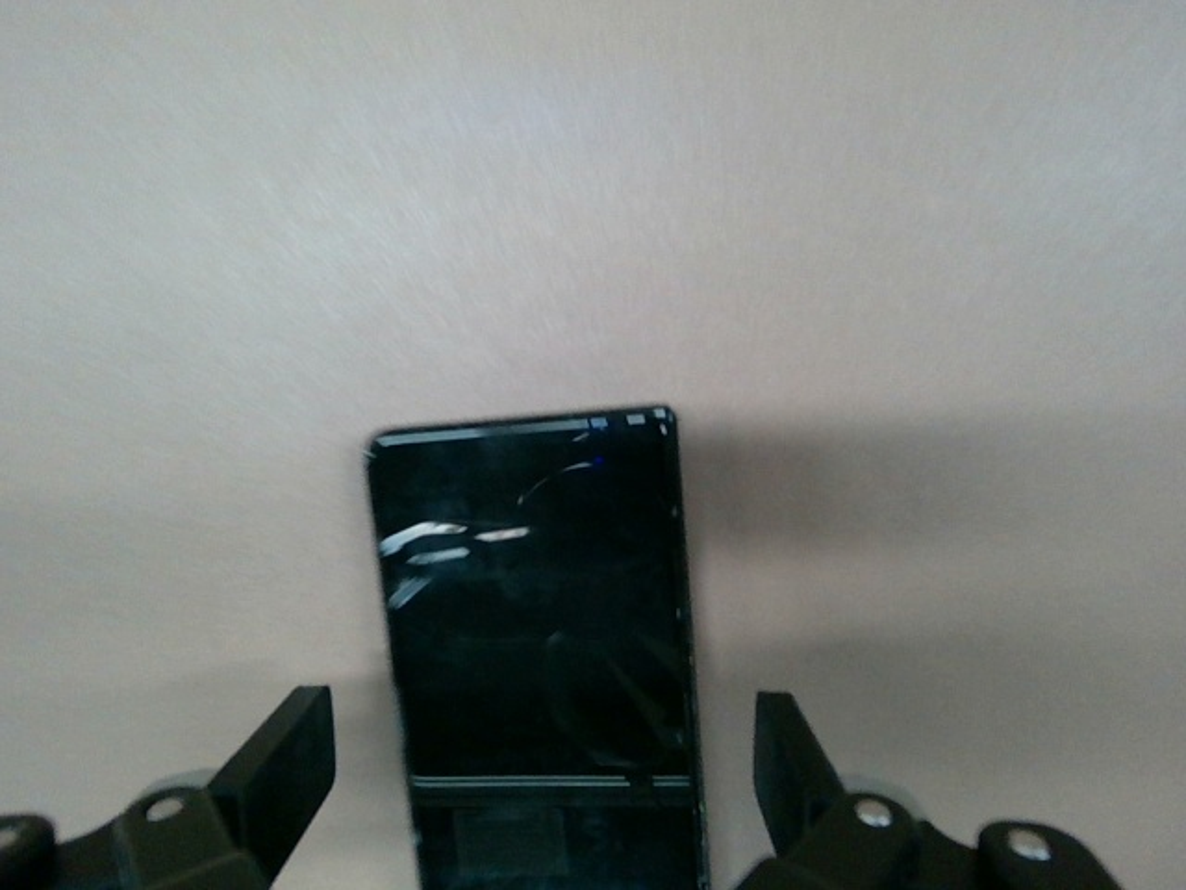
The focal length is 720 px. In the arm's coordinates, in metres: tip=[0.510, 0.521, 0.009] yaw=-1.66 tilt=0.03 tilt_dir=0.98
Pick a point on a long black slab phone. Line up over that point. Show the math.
Long black slab phone: pixel (540, 649)
Where the gripper would land: (553, 693)
Error right in the picture ≈ -0.003 m
Error up in the picture ≈ 0.011 m
Picture right, in the arm's axes = (cos(yaw), sin(yaw)) = (cos(-1.66), sin(-1.66)) = (-0.089, -0.996)
Picture up, in the arm's axes = (-sin(yaw), cos(yaw)) = (0.996, -0.089)
Move = error right · picture right + error up · picture up = -0.003 · (-0.089, -0.996) + 0.011 · (0.996, -0.089) = (0.011, 0.002) m
New position = tip + move = (0.510, 0.521) + (0.011, 0.002) = (0.521, 0.523) m
Length of the move = √(0.011² + 0.002²) = 0.011 m
Lined up before moving (within 0.02 m)? 0.011 < 0.02, so yes
